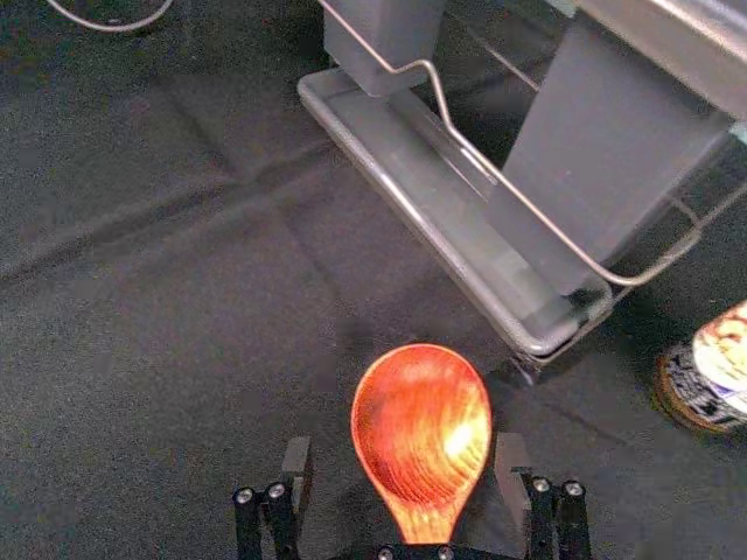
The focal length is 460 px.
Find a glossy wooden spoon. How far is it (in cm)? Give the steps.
Pixel: (421, 405)
Edge pixels: (354, 443), (488, 443)
Size in the image = 488 − 354 = 134 px
Real size ≈ 5.6 cm
Depth = focal length × real size / size in the image = 460 × 5.6 / 134 = 19.2 cm
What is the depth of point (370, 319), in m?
0.24
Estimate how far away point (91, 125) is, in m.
0.29
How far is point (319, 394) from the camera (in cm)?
21.9
